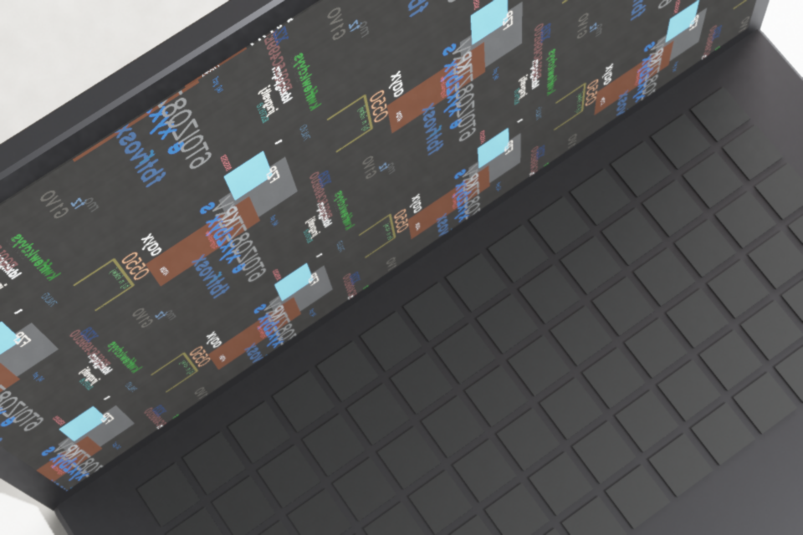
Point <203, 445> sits 470 millimeters from the camera.
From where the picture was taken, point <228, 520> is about 462 millimeters away.
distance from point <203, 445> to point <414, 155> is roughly 134 millimeters
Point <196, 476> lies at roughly 467 millimeters from the camera.
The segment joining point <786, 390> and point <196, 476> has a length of 211 millimeters.
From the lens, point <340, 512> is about 463 millimeters away.
